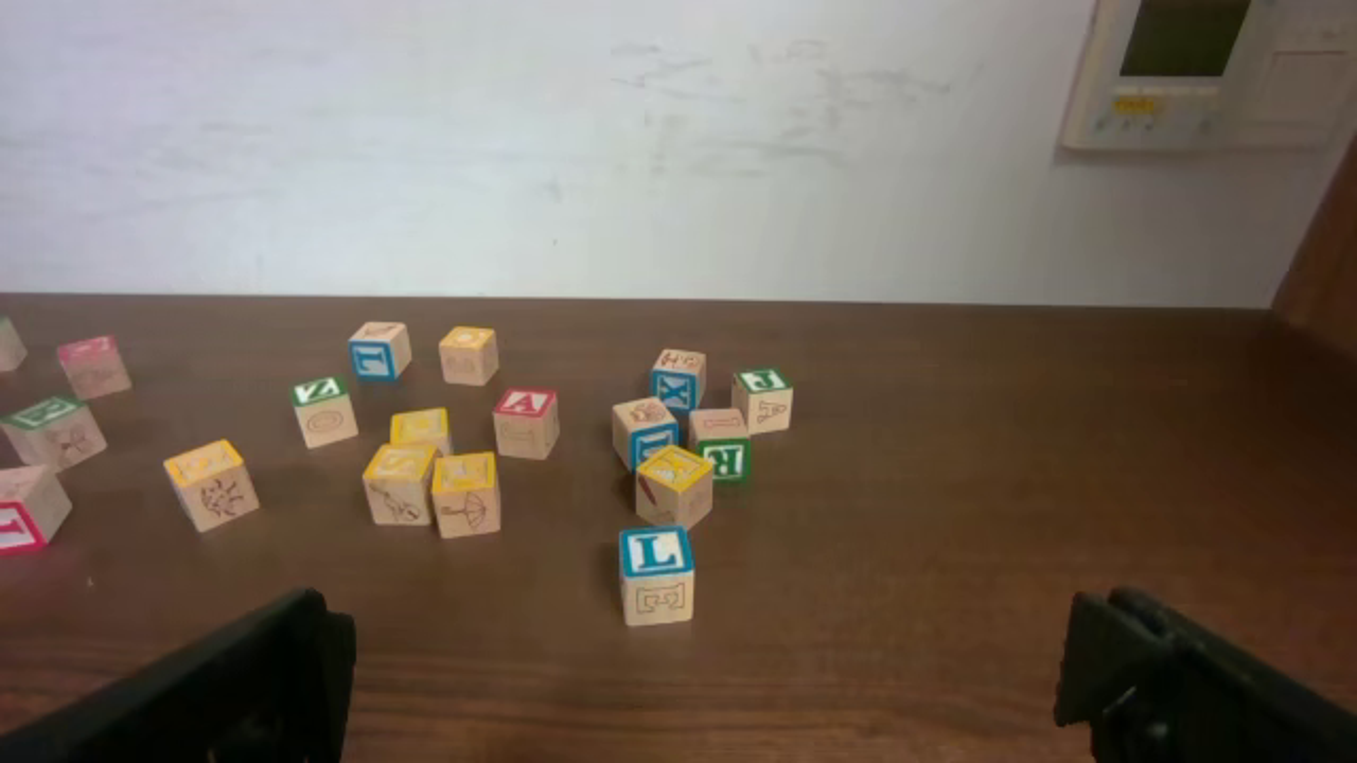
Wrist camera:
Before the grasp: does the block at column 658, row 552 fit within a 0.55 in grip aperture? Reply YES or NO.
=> NO
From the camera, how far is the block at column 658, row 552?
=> ~30.4 cm
